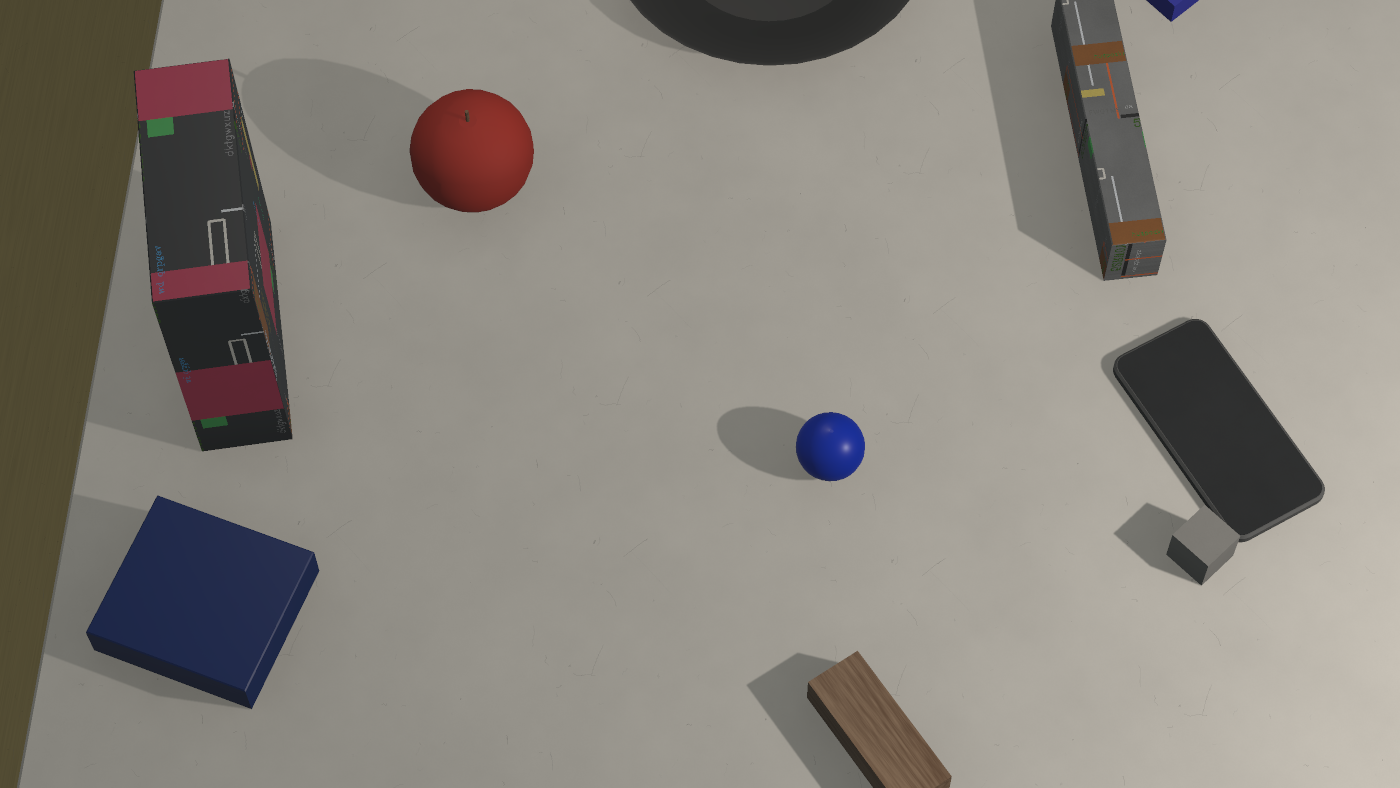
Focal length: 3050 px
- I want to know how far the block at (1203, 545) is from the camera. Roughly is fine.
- 1.8m
